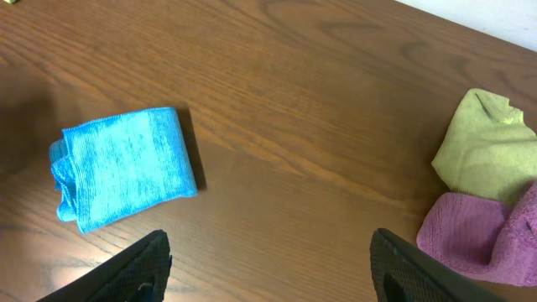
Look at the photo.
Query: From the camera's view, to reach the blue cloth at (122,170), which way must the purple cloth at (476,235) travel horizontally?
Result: left
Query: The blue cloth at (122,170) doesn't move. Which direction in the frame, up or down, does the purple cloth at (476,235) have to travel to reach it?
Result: up
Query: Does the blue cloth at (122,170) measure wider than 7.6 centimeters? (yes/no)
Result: yes
